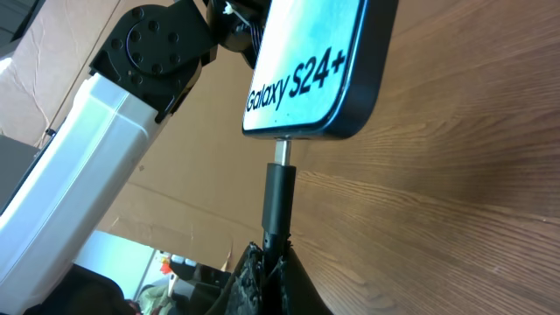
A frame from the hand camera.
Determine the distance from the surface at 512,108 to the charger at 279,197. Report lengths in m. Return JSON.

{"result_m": 0.405}

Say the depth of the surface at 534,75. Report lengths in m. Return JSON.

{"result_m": 0.344}

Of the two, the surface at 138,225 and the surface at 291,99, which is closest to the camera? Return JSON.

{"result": "surface at 291,99"}

